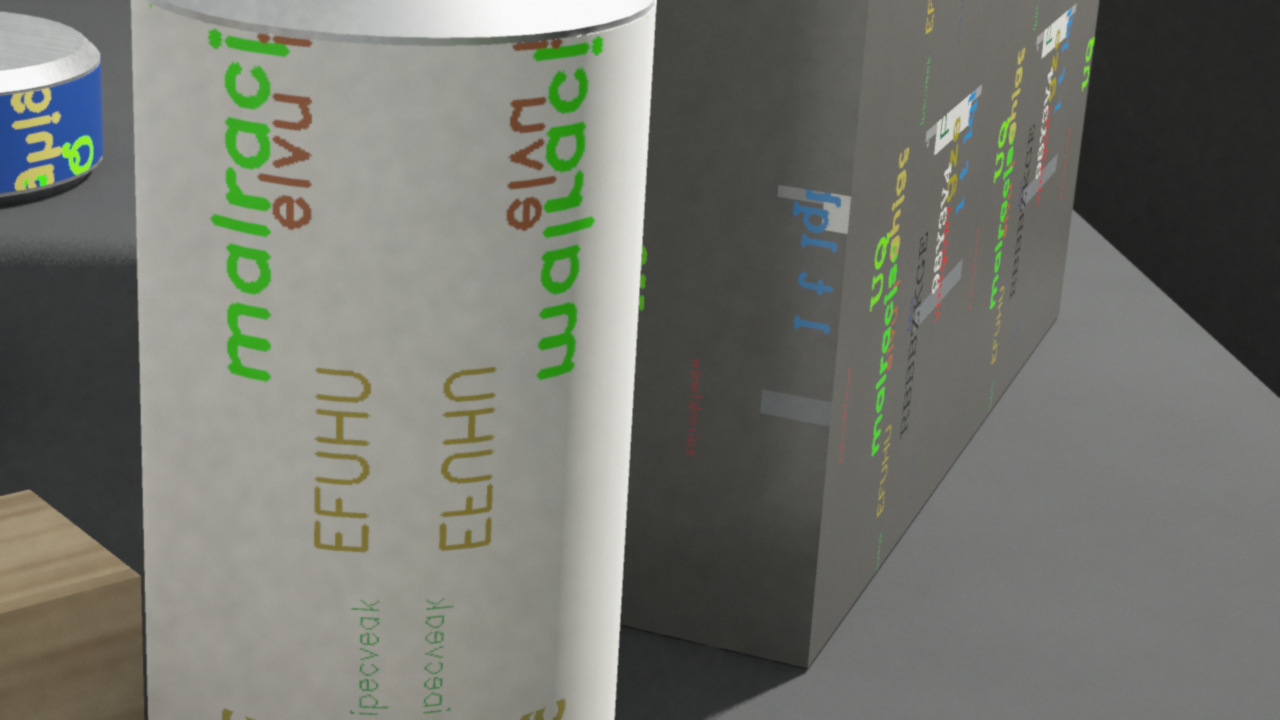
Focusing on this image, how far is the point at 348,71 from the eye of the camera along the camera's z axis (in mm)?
259

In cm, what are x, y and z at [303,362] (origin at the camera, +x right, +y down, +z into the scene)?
(-4.0, 0.0, 27.3)

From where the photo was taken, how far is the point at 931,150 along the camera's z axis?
1.265 ft

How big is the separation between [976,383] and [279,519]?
0.21 m

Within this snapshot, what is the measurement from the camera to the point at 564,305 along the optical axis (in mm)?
280

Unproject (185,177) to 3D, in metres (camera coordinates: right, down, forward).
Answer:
(-0.055, -0.022, 0.273)

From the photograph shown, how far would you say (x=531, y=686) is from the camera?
296mm

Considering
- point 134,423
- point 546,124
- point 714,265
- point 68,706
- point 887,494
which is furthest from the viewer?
point 134,423

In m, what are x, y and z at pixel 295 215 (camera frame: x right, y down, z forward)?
(-0.040, -0.017, 0.266)

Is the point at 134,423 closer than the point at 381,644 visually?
No

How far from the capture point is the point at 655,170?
35.2 cm

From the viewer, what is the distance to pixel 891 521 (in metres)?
0.41

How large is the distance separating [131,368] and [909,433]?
171 mm

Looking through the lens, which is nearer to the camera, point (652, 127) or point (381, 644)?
point (381, 644)

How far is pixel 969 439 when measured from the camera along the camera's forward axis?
46.4cm

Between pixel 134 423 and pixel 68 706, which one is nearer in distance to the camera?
pixel 68 706

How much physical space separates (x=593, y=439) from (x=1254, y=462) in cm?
21.7

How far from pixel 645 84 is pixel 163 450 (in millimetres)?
77

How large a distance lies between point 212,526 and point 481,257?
0.05 m

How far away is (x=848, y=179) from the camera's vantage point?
1.117 feet

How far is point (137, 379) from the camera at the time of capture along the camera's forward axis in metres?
0.47

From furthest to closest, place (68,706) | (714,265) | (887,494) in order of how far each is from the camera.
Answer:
(887,494), (714,265), (68,706)

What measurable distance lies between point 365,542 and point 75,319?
24.4 centimetres
